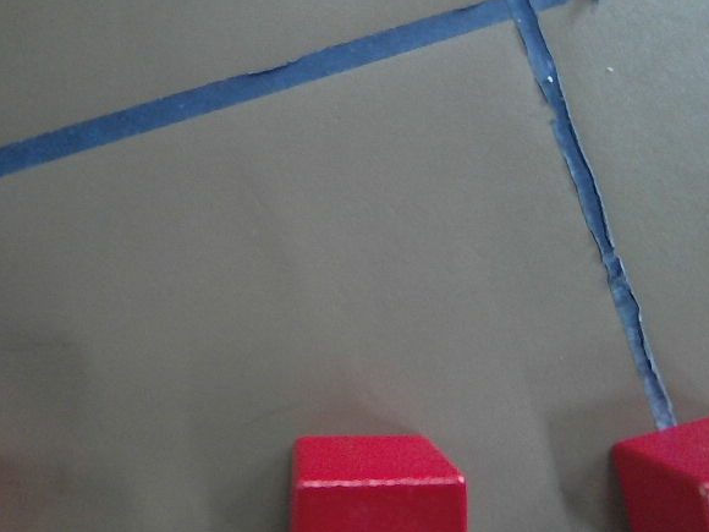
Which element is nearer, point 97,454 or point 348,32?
point 97,454

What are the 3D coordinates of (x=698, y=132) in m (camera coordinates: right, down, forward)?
(0.139, -0.054, 0.230)

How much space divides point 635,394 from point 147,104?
21.4 centimetres

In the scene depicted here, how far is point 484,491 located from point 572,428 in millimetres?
41

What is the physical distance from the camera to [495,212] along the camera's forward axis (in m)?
0.22

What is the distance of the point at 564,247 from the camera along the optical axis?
22.1cm

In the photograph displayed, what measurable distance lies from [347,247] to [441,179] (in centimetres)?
4.5

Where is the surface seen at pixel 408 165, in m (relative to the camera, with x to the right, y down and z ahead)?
(0.021, -0.038, 0.216)

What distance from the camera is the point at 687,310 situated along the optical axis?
225mm

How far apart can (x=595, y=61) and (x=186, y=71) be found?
0.16 metres

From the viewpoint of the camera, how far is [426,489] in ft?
0.52

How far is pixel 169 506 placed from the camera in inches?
7.81

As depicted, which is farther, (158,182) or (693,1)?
(693,1)

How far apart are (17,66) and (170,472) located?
0.506ft

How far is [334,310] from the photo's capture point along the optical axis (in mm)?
210

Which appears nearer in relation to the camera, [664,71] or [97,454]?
[97,454]

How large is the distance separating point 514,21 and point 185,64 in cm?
12.7

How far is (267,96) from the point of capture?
21.2 cm

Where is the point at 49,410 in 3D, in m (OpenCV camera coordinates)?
(-0.106, 0.050, 0.196)

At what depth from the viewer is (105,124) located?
0.20 metres

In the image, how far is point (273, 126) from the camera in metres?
0.21
